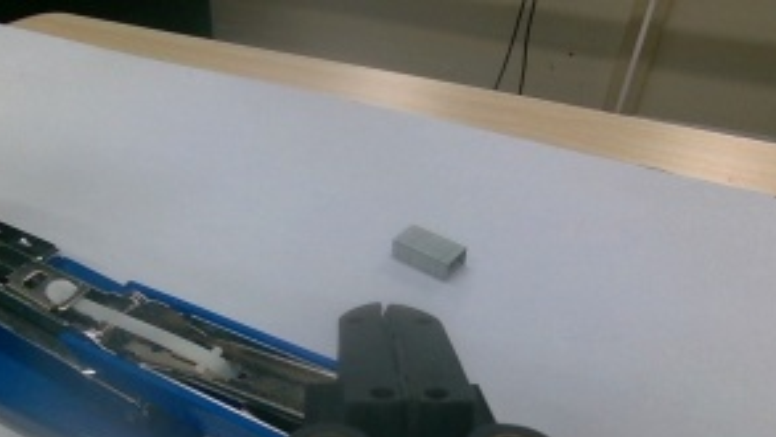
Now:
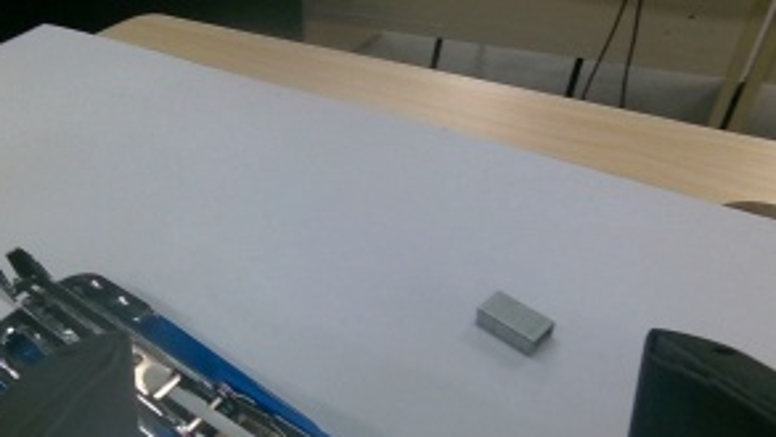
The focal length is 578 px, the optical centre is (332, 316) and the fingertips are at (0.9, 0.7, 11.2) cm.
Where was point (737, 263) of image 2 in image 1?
[625, 201]
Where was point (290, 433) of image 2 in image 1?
[210, 330]
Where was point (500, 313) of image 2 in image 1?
[415, 242]
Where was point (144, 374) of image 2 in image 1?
[47, 290]
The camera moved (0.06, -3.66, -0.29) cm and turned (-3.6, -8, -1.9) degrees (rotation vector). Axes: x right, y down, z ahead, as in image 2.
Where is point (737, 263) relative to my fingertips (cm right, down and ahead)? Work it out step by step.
In image 1: (625, 201)
Lens distortion: small
Without the rotation = (625, 201) rotated by (3.6, 8, 1.9) degrees = (745, 163)
Parallax in y = 163 − 263 = -100 px
Pixels from centre = 163 − 316 = -153 px
Depth = (focal length × move down − pixels from centre × move ahead) ÷ parallax = (578 × (-3.66) − (-153) × (-0.29)) ÷ (-100) = (-2115.48 − 44.37) ÷ (-100) = -2159.85 ÷ (-100) = 21.6 cm
Right of the camera ≈ 15.3 cm
Down from the camera ≈ -2.0 cm
From the fingertips = (right, down, depth) − fingertips = (15.3, -2.0, 21.6) − (0.9, 0.7, 11.2) = (14.4, -2.7, 10.4) cm
Between the fingers? no
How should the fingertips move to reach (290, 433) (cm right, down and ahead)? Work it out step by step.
In image 1: (210, 330)
Lens distortion: small
Without the rotation = (210, 330) rotated by (3.6, 8, 1.9) degrees = (293, 291)
Parallax in y = 291 − 433 = -142 px
Pixels from centre = 291 − 316 = -25 px
Depth = (focal length × move down − pixels from centre × move ahead) ÷ parallax = (578 × (-3.66) − (-25) × (-0.29)) ÷ (-142) = (-2115.48 − 7.25) ÷ (-142) = -2122.73 ÷ (-142) = 14.9 cm
Right of the camera = (x − centre x) × depth ÷ focal length = (290 − 332) × 14.9 ÷ 578 = -1.1 cm
Down from the camera = (y − centre y) × depth ÷ focal length = (433 − 316) × 14.9 ÷ 578 = 3.0 cm
From the fingertips = (right, down, depth) − fingertips = (-1.1, 3.0, 14.9) − (0.9, 0.7, 11.2) = (-2.0, 2.3, 3.7) cm
Between the fingers? no
